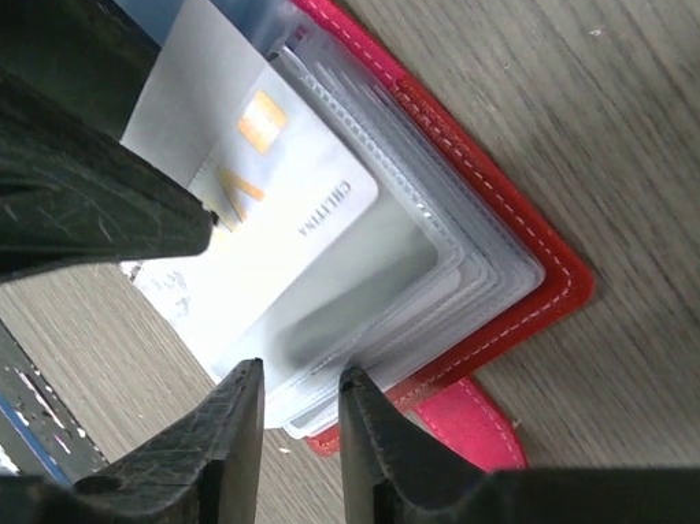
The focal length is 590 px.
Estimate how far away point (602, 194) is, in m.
0.109
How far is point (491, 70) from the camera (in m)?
0.110
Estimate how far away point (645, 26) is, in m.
0.093
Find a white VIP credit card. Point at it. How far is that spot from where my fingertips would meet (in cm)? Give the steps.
Where the fingertips would meet: pixel (298, 377), depth ≈ 14.9 cm
White VIP credit card: pixel (226, 130), depth ≈ 12.5 cm
Forward = object depth − fingertip depth = 12.5 − 14.9 = -2.4 cm
Right of the fingertips ≈ -1.5 cm
Down from the fingertips ≈ -5.5 cm
Straight-line distance = √(forward² + right² + down²) = √((-2.4)² + (-1.5)² + (-5.5)²) = 6.2 cm
